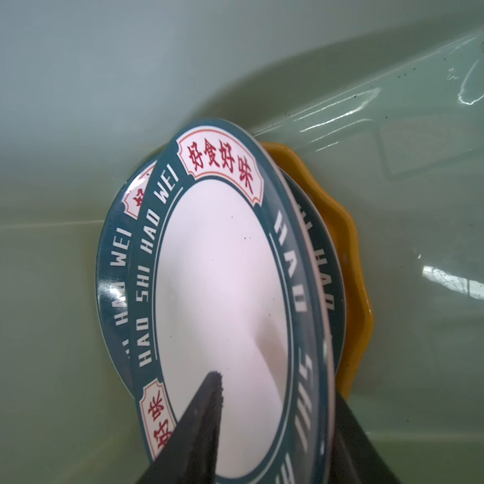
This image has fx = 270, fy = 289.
**Question:** How far across, left or right, is the yellow plate at (x=357, y=268) from the jaws, in metres?
**Answer:** right: 0.052

**Question:** Approach-axis distance from fingertips to the yellow plate at (x=357, y=268), please. Answer in metres.
**Answer:** 0.059

**Question:** To aim straight at the yellow plate at (x=357, y=268), how far up or down in the gripper frame should the gripper travel, in metres?
**Answer:** up: 0.006

